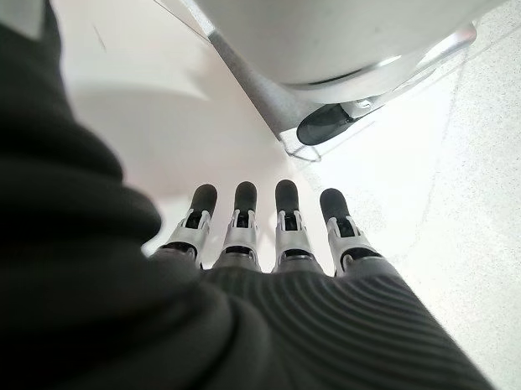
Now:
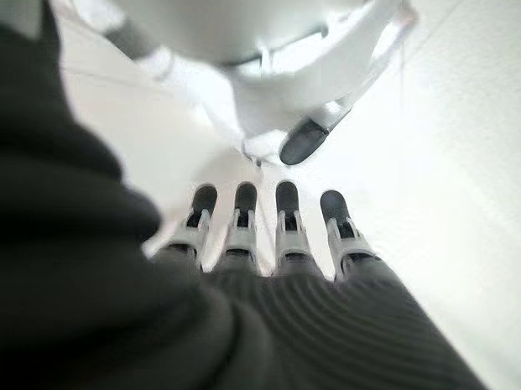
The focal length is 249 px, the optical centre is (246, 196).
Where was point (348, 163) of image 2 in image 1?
[365, 157]
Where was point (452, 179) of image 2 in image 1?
[466, 202]
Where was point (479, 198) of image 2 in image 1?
[487, 228]
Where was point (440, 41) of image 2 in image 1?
[496, 56]
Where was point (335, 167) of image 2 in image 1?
[350, 158]
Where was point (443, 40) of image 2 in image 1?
[498, 56]
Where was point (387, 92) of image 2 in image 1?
[426, 94]
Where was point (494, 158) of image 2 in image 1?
[515, 191]
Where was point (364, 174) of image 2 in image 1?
[378, 173]
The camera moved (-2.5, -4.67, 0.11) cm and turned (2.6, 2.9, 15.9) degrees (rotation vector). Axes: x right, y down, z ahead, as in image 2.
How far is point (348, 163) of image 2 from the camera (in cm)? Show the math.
In image 1: (365, 157)
Lens distortion: small
Without the rotation = (365, 157) rotated by (-2.6, -2.9, -15.9) degrees = (336, 141)
Parallax in y = 141 − 163 = -22 px
Pixels from centre = 141 − 196 = -55 px
Depth = (focal length × move down − pixels from centre × move ahead) ÷ parallax = (249 × (-4.67) − (-55) × 0.11) ÷ (-22) = (-1162.83 − (-6.05)) ÷ (-22) = -1156.78 ÷ (-22) = 52.6 cm
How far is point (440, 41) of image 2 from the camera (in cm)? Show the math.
In image 1: (496, 56)
Lens distortion: too large to triangulate
Estimated depth ≈ 45.2 cm
